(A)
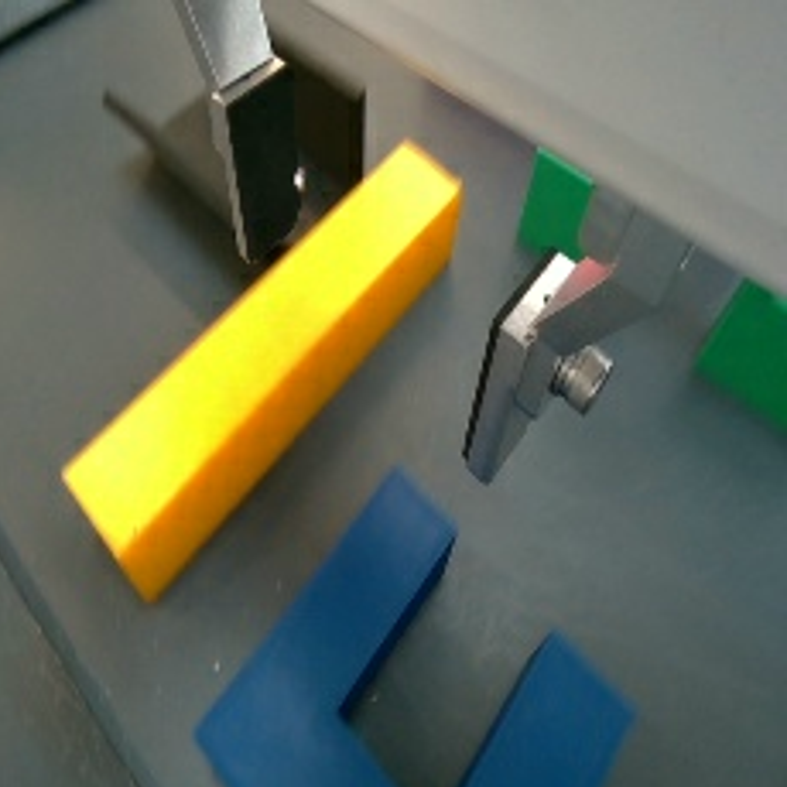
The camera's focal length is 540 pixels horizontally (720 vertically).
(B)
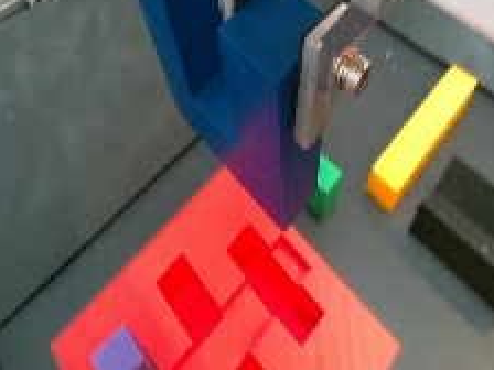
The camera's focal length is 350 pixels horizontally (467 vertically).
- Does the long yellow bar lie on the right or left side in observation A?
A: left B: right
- A
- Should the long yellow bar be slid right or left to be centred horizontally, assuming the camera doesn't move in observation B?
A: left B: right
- A
